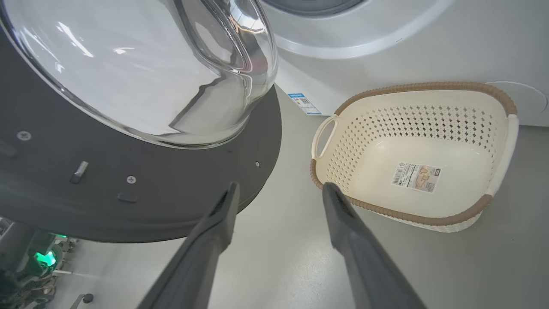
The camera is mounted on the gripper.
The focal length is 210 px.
Query: Is it the case that point 437,117 lies farther from the camera than point 499,126? Yes or no?
Result: yes
Query: Is it the case that point 92,118 lies farther from the camera than point 452,204? Yes or no?
Result: no
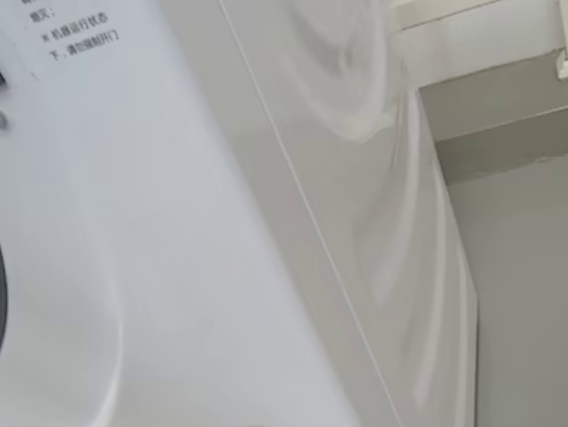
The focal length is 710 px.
Query: Is it the case that point 411,265 lies farther from the camera than point 262,52? Yes or no?
Result: yes
Query: Is it the case that point 210,100 lies farther from the camera than point 54,374? Yes or no?
Result: no
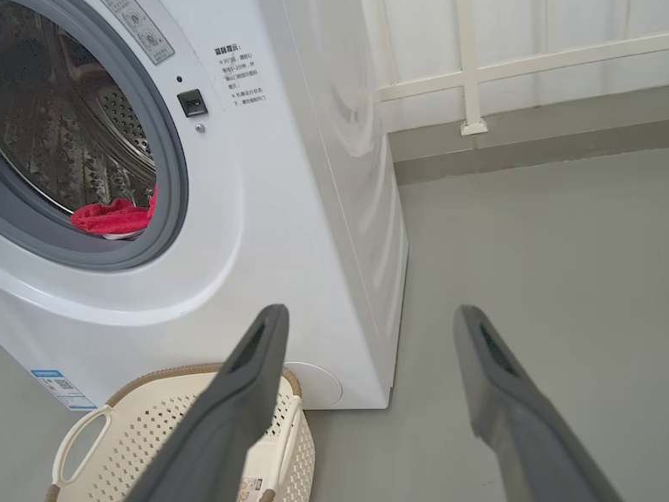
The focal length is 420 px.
Query: Is it the case that point 223,213 lies farther from the camera than point 333,415? Yes or no?
Result: no
Query: Is it the case that point 522,223 lies farther from the camera than point 258,105? Yes or no?
Result: yes
